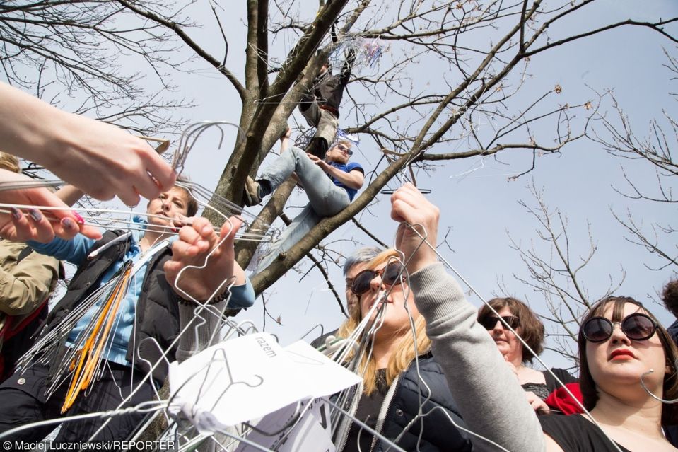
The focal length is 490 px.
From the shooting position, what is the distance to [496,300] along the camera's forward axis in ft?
6.88

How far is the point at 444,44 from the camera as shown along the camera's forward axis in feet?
12.2

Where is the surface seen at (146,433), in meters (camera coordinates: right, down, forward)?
(-0.79, 0.85, 2.01)

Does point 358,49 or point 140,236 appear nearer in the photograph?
point 140,236

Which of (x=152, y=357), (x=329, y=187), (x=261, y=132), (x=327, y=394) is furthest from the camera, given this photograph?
(x=329, y=187)

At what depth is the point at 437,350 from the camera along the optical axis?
1144mm

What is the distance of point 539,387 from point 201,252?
4.72 ft

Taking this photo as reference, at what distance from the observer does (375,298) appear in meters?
1.53

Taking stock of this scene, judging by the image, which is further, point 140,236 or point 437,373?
point 140,236

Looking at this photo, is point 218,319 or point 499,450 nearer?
point 499,450

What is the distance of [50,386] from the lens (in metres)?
1.63

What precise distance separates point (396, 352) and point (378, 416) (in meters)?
0.20

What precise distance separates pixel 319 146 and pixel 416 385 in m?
2.46

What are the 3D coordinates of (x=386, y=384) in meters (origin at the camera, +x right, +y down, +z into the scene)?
(0.13, 0.45, 1.39)

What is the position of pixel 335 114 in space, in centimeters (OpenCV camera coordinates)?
(-3, -85, 375)

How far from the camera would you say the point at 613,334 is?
4.66 feet

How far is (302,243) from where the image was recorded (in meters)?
2.95

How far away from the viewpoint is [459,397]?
1.12m

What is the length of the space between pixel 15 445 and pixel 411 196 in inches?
53.8

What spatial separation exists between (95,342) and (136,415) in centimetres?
28

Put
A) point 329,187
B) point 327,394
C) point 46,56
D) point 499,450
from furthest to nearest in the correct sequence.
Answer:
point 46,56 → point 329,187 → point 499,450 → point 327,394

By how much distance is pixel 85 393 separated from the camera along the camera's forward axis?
1.62m

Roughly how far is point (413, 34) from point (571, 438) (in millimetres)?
3370
